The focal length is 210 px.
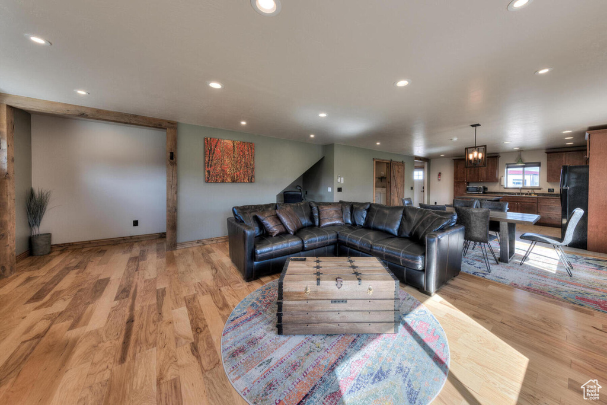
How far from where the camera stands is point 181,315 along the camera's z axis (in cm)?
202

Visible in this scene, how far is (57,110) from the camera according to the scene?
3039 millimetres

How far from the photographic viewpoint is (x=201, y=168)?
4.29 m

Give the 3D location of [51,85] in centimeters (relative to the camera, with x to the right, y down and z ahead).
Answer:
(-297, -138, 250)

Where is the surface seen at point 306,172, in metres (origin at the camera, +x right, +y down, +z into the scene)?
(0.09, -0.99, 7.06)

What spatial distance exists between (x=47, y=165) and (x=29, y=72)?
227cm

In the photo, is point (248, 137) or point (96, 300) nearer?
point (96, 300)

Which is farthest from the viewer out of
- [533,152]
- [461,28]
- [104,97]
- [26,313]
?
[533,152]

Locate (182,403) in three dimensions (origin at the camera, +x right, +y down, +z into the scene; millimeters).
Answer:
(-688, 1145, 1207)

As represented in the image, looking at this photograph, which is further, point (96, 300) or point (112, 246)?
point (112, 246)

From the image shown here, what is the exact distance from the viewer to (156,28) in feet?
5.10

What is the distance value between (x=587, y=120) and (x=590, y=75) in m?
2.52

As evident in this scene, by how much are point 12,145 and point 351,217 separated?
5.02 metres

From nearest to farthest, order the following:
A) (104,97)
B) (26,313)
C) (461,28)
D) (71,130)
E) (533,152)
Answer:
(461,28) < (26,313) < (104,97) < (71,130) < (533,152)

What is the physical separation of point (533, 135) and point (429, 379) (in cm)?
623

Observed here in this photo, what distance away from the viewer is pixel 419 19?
144 centimetres

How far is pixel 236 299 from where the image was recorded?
230cm

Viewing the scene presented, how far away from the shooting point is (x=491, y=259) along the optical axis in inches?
137

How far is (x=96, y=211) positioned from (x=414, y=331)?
5.55 metres

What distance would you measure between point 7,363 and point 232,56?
111 inches

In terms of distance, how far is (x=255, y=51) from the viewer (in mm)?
1836

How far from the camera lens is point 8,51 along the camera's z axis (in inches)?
72.7

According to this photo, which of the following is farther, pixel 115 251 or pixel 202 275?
pixel 115 251
